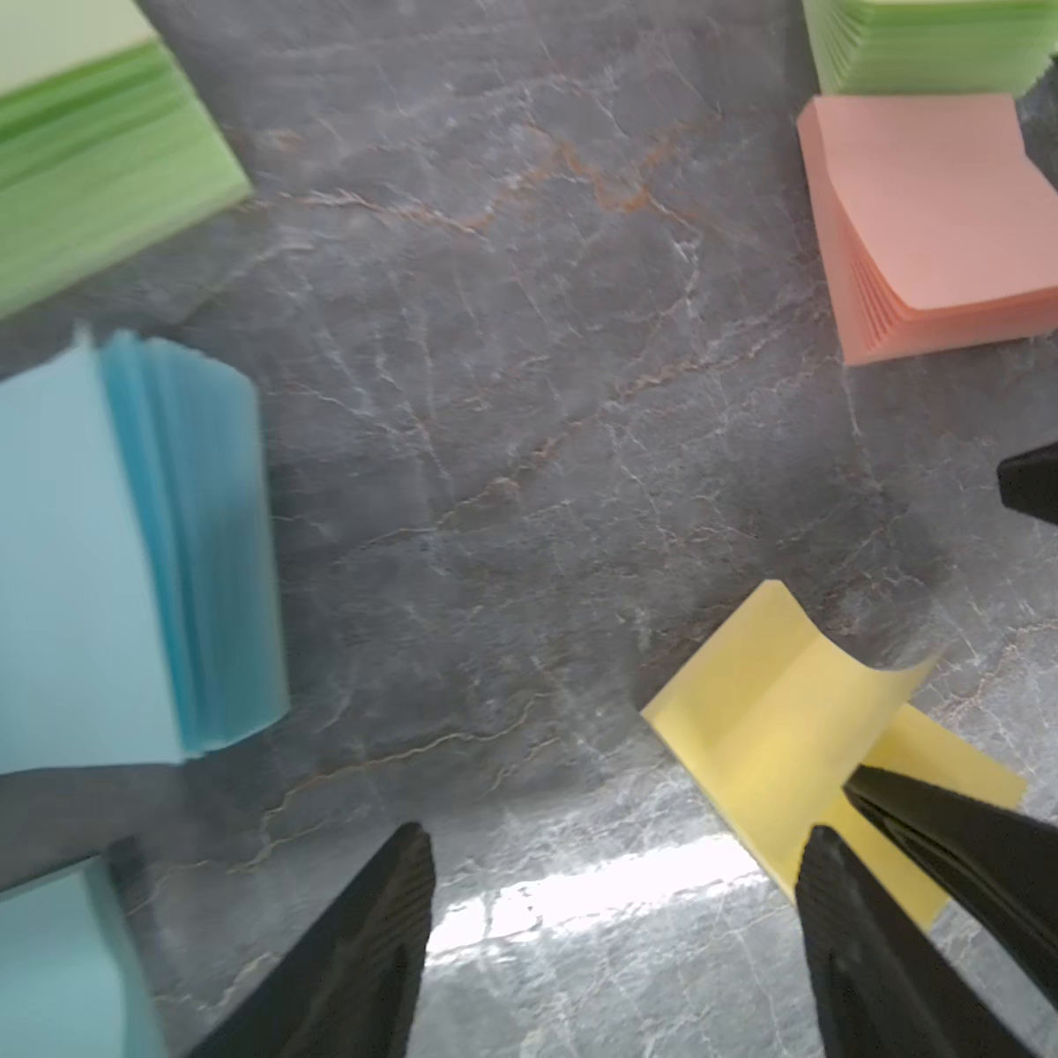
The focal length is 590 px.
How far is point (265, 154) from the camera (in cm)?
15.3
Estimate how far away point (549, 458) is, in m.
0.16
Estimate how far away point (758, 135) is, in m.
0.19
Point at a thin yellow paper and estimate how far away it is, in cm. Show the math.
Position in the image: (771, 714)
Endpoints: (751, 851), (933, 663)
Apparent size = √((933 − 751)² + (851 − 663)²) = 262 px
True size ≈ 6.9 cm
Distance = focal length × true size / apparent size = 590 × 6.9 / 262 = 15.5 cm
